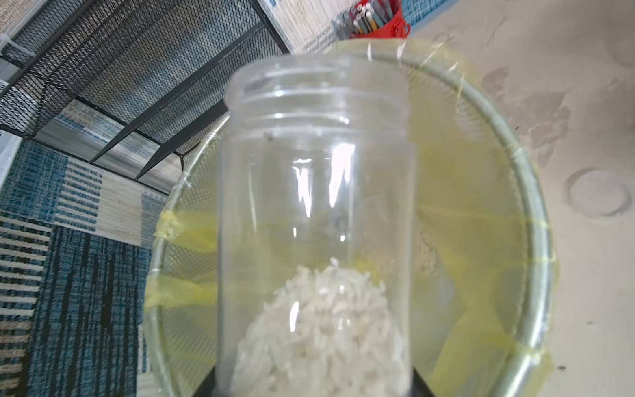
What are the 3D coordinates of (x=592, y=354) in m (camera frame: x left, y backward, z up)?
(-0.286, -0.293, -0.151)

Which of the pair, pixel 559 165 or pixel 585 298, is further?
pixel 559 165

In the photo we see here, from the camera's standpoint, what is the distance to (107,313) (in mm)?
410

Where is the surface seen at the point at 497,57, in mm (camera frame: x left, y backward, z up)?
(-279, -414, 205)

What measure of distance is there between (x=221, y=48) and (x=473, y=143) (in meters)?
0.470

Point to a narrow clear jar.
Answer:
(316, 168)

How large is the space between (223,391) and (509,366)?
0.358 feet

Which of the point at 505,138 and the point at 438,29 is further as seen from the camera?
the point at 438,29

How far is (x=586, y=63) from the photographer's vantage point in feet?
1.181

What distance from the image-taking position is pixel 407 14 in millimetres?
549

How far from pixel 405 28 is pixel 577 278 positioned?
1.393ft

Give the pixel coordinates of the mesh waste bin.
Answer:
(540, 244)

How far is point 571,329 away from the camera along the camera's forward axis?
0.999 feet

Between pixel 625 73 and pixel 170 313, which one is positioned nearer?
pixel 170 313

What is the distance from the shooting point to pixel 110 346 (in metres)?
0.397

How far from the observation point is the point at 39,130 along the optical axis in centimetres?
42.2

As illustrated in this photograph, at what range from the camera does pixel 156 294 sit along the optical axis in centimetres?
19.0

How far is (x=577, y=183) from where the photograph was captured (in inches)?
13.10

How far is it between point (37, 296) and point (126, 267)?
0.122 meters
